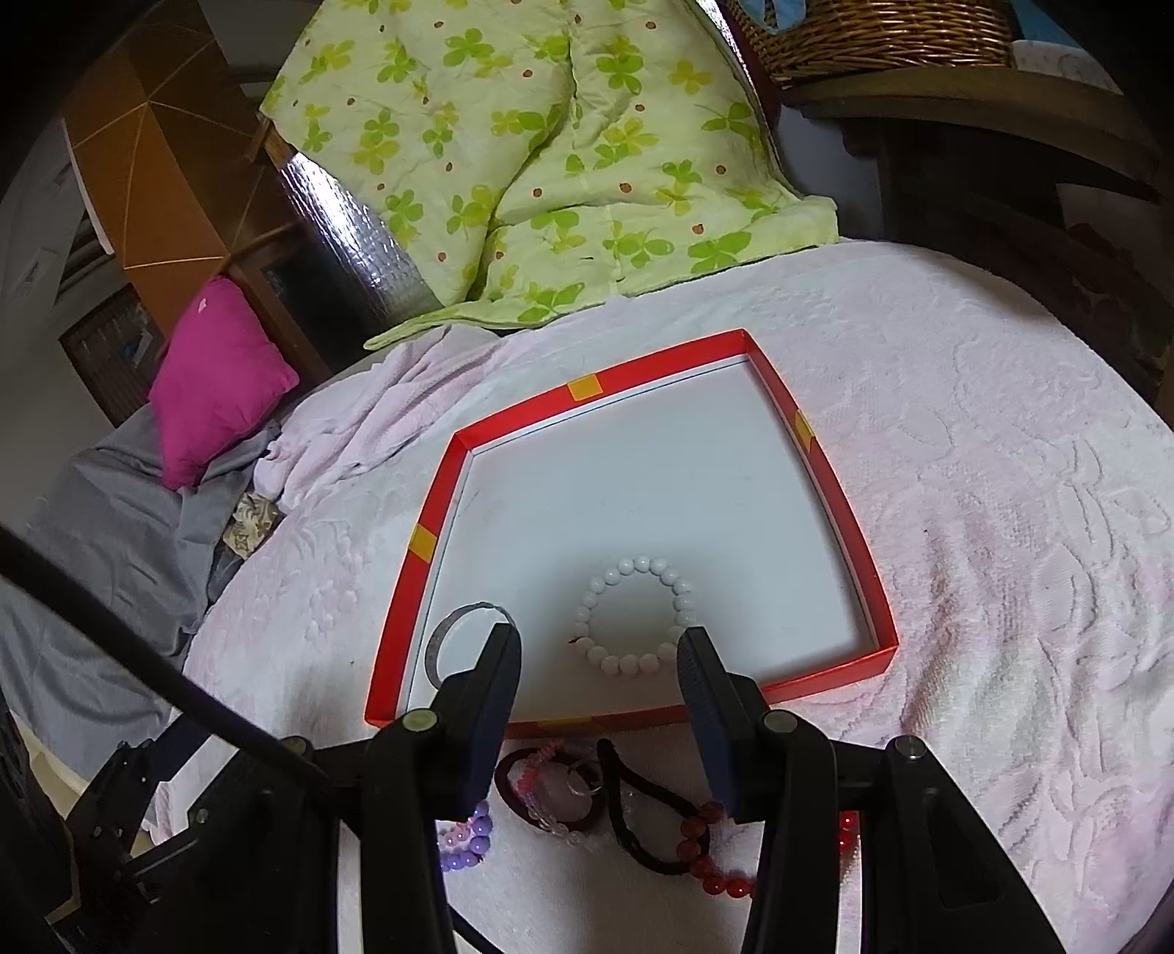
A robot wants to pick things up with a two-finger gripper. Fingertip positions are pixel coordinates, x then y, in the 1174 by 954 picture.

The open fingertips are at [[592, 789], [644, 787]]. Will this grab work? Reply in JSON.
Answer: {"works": true}

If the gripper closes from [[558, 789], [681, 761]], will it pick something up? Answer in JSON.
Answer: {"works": true}

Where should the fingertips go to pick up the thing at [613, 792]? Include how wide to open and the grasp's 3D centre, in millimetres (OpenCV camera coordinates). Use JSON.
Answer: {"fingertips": [[586, 801], [652, 792]], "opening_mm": 30, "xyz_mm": [10, 118, 164]}

